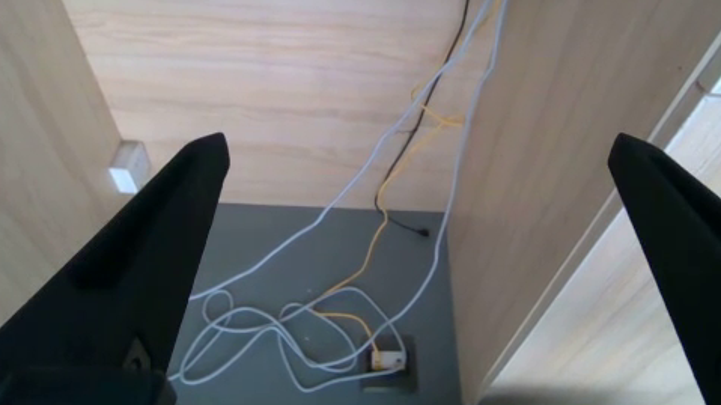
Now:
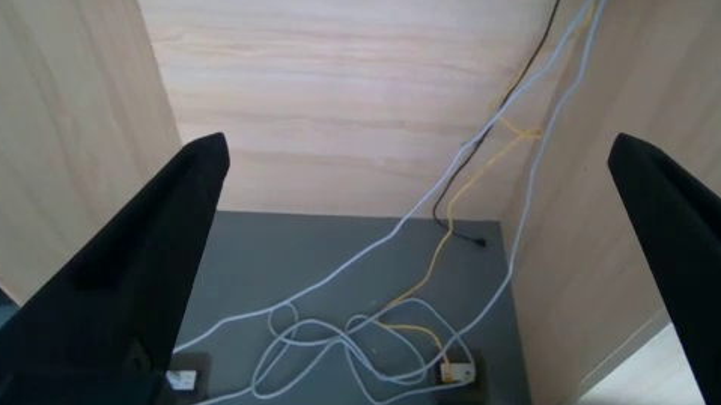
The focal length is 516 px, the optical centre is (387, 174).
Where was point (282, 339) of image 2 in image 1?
[214, 326]
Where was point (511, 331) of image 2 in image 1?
[446, 321]
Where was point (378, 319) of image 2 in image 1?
[313, 307]
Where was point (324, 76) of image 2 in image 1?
[250, 63]
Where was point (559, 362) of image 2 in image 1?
[479, 349]
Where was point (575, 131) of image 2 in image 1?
[495, 119]
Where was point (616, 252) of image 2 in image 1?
[518, 237]
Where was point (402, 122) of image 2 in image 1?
[334, 111]
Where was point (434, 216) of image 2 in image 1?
[376, 206]
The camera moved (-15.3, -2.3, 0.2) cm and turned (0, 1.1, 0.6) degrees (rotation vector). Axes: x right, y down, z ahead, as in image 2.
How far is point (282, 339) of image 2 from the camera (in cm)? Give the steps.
Same point in image 1: (214, 326)
Lens distortion: small
With the camera's turn undone = (214, 326) rotated by (0, -1.1, -0.6) degrees = (205, 329)
Shift in x = 205 - 282 = -77 px
Pixels from centre = 205 - 387 = -182 px
Depth = (focal length * move right - pixels from centre * move ahead) / shift = (516 * (-15.3) - (-182) * 0.2) / (-77) = (-7894.8 - (-36.4)) / (-77) = -7858.4 / (-77) = 102.1 cm
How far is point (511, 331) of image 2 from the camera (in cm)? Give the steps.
Same point in image 1: (446, 321)
Lens distortion: small
With the camera's turn undone = (446, 321) rotated by (0, -1.1, -0.6) degrees = (438, 320)
Shift in x = 438 - 511 = -73 px
Pixels from centre = 438 - 387 = 51 px
Depth = (focal length * move right - pixels from centre * move ahead) / shift = (516 * (-15.3) - 51 * 0.2) / (-73) = (-7894.8 - 10.2) / (-73) = -7905 / (-73) = 108.3 cm
